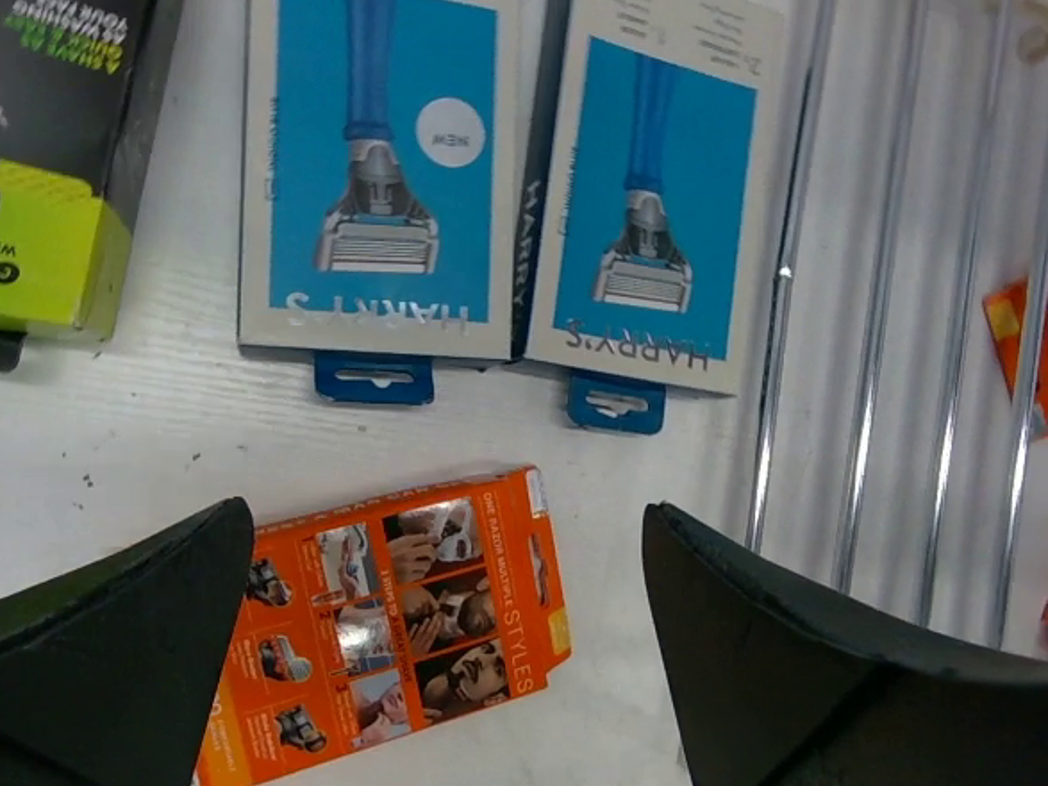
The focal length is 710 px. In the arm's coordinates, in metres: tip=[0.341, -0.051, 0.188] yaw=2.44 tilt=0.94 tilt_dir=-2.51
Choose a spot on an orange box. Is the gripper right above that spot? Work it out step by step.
Orange box: at (399, 613)
Spot straight below the gripper: (348, 478)
Offset right in the picture ≈ 0.019 m
Offset up in the picture ≈ -0.056 m
Picture right, in the arm's axes = (cos(yaw), sin(yaw)) = (cos(2.44), sin(2.44)) = (-0.764, 0.645)
Picture up, in the arm's axes = (-sin(yaw), cos(yaw)) = (-0.645, -0.764)
Move = offset right * picture right + offset up * picture up = 0.019 * (-0.764, 0.645) + (-0.056) * (-0.645, -0.764) = (0.022, 0.055) m
Target = tip + move = (0.341, -0.051) + (0.022, 0.055) = (0.363, 0.004) m
Distance to move = sqrt(0.022^2 + 0.055^2) = 0.059 m
Lined up (within 0.02 m)? 0.059 >= 0.02, so no
